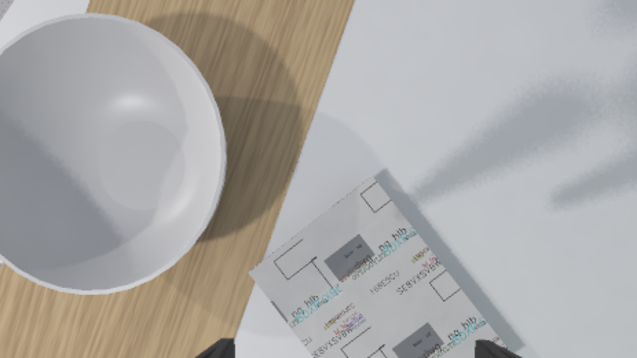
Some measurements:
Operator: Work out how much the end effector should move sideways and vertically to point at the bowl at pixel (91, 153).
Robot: Left by 0.21 meters / up by 0.10 meters
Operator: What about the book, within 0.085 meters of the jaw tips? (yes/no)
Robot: No
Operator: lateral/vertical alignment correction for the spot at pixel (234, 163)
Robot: Left by 0.09 meters / up by 0.09 meters
